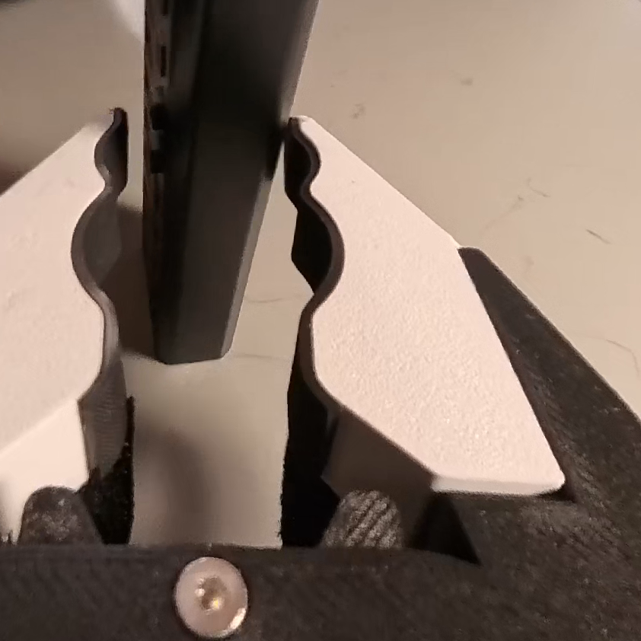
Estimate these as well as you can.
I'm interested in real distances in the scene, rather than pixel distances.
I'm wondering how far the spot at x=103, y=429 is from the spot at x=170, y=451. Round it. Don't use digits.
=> eleven centimetres
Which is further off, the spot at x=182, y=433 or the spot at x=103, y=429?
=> the spot at x=182, y=433
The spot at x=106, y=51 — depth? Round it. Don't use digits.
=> twenty-five centimetres
